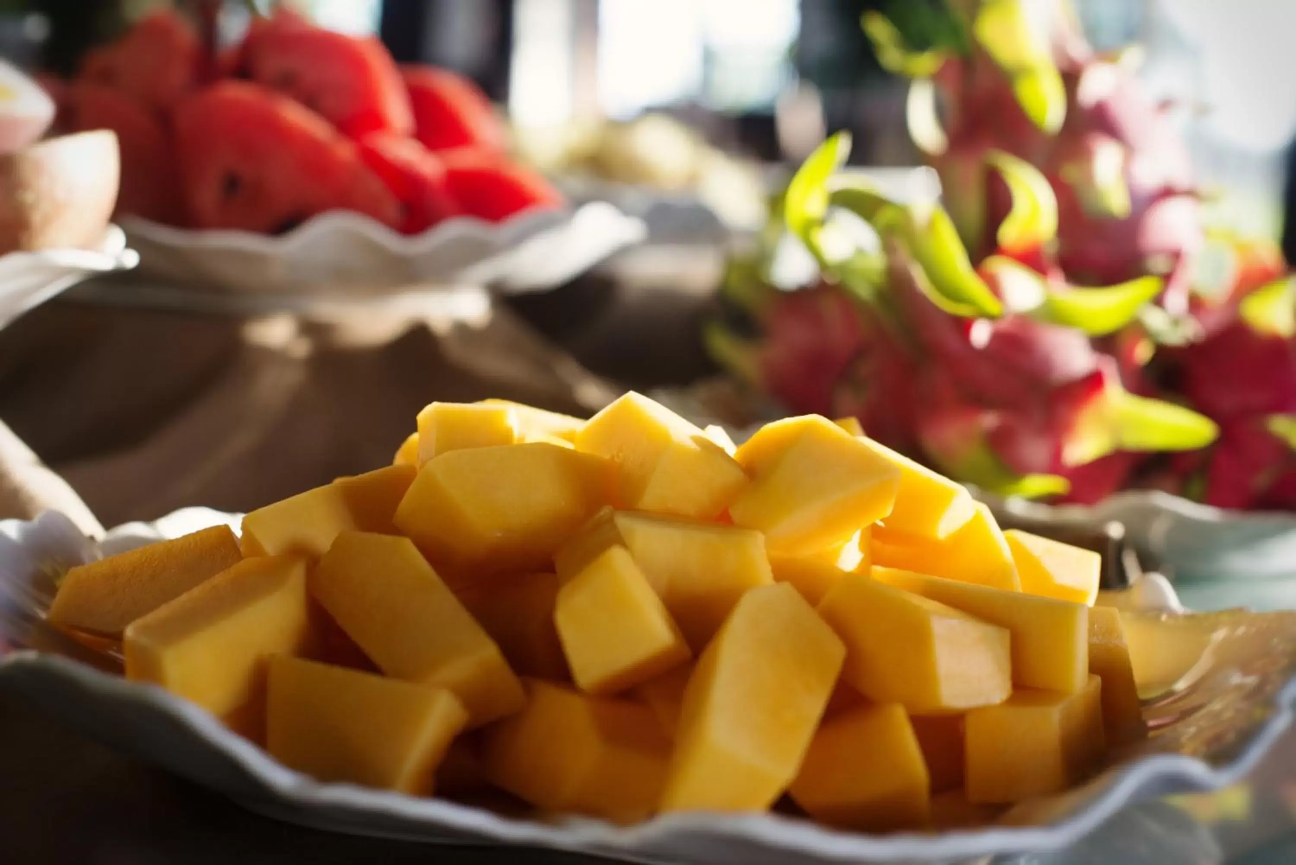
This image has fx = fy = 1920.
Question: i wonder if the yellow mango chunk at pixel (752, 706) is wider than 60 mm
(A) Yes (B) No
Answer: B

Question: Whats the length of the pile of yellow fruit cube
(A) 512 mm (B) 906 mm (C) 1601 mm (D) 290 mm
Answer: D

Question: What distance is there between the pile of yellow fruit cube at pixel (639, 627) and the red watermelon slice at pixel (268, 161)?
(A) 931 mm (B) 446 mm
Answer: B

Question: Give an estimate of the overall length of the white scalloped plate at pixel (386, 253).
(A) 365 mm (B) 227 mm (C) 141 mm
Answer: B

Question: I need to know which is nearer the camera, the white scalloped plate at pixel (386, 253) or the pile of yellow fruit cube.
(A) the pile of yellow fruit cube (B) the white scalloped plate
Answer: A

